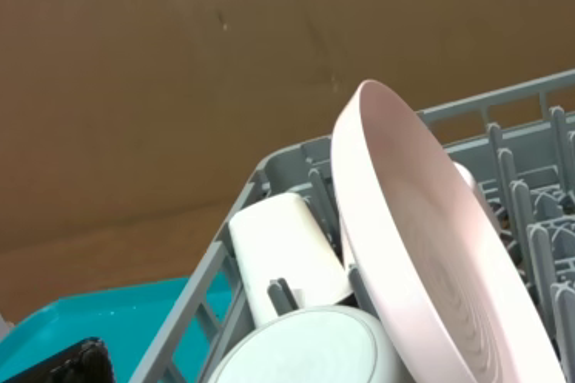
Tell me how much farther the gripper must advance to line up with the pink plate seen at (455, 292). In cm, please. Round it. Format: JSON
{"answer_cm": 14}
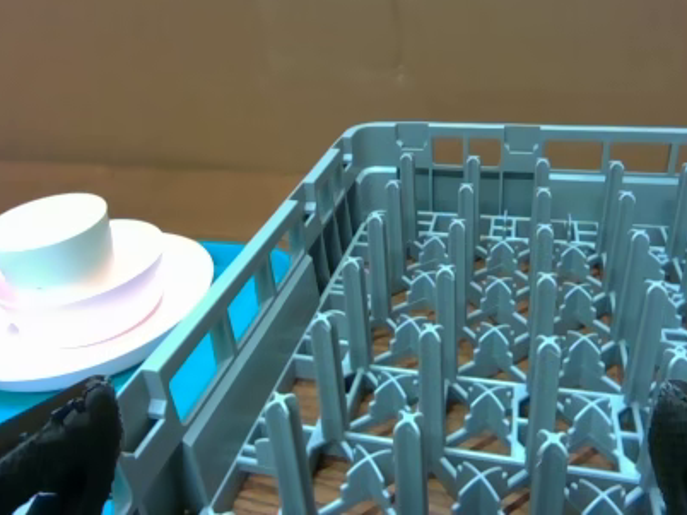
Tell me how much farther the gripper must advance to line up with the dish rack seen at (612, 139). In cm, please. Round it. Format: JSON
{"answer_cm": 38}
